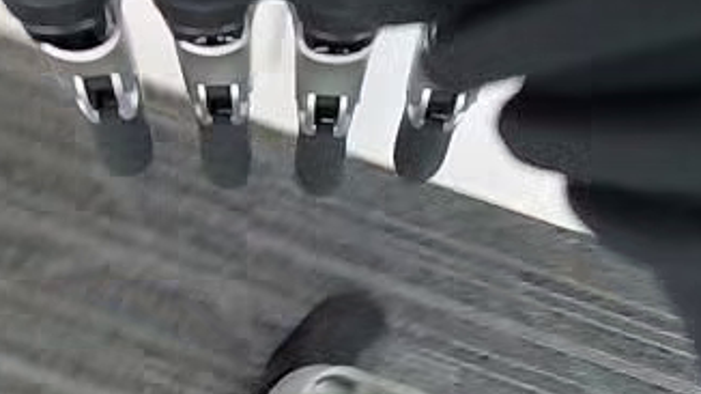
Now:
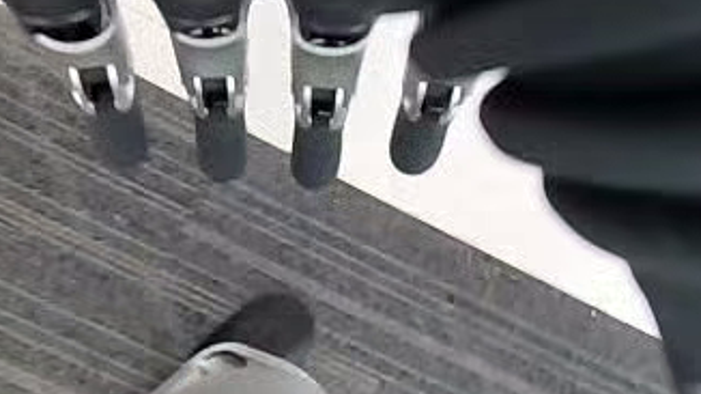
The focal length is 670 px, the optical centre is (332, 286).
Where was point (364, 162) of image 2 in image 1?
hidden
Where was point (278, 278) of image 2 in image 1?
[344, 277]
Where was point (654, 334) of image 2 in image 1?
out of view
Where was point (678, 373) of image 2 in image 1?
on the gripper
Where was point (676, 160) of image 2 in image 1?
on the gripper
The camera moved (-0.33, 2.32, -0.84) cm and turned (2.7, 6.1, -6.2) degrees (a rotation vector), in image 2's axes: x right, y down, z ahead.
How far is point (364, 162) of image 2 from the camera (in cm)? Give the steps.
Match in image 1: hidden, so can't triangulate
Depth by eye ≈ 55.9 cm
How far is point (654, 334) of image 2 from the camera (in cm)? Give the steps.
Match in image 1: out of view, so can't triangulate
Depth by eye ≈ 64.0 cm
